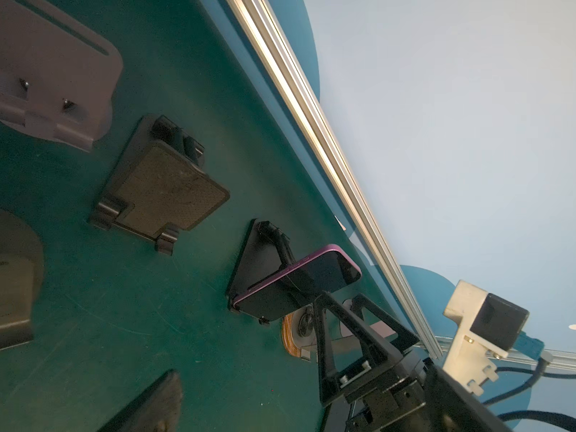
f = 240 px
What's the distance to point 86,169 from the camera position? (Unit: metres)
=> 0.227 metres
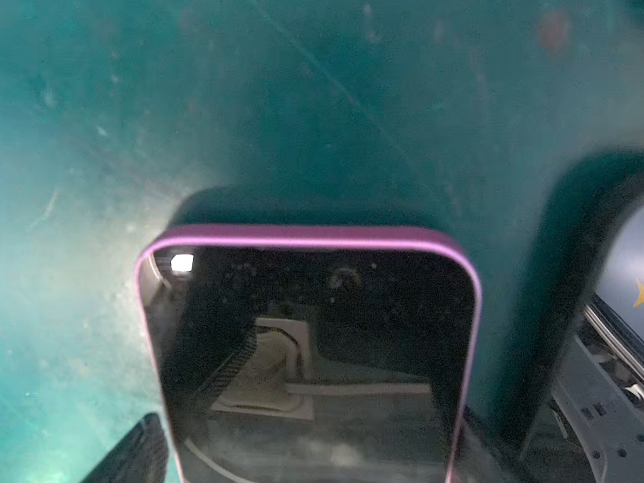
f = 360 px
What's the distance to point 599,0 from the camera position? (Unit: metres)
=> 0.062 metres
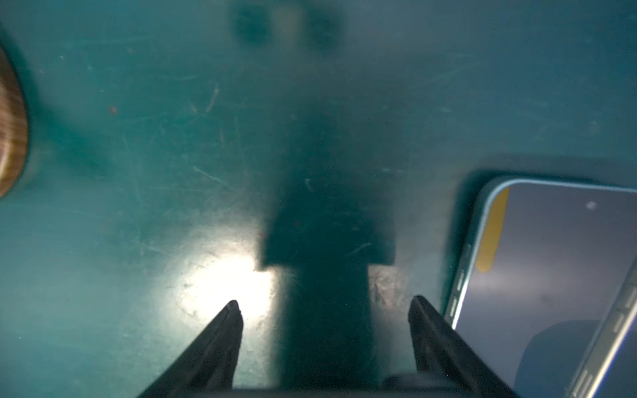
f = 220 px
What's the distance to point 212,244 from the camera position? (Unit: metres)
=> 0.107 metres
